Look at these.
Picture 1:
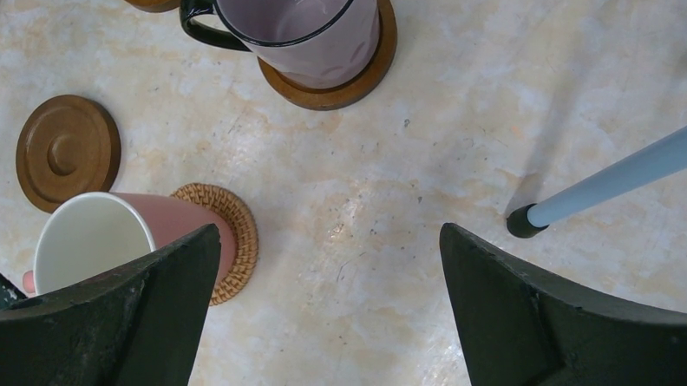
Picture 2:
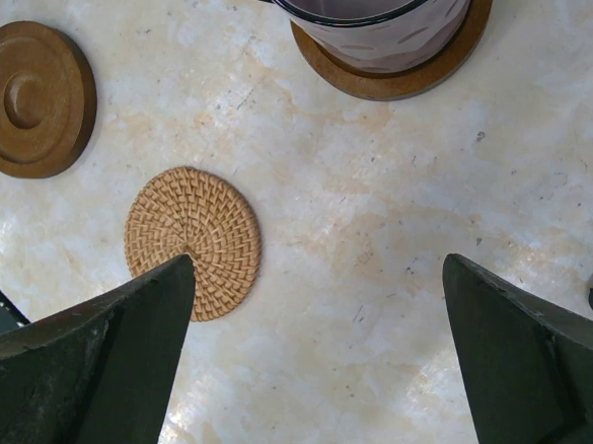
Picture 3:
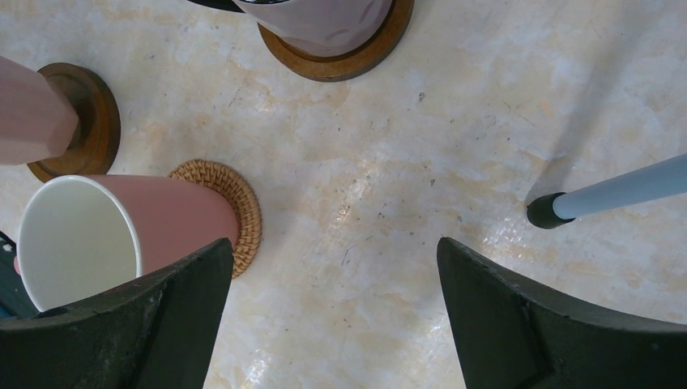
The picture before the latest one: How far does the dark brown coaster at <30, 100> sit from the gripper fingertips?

279 mm.

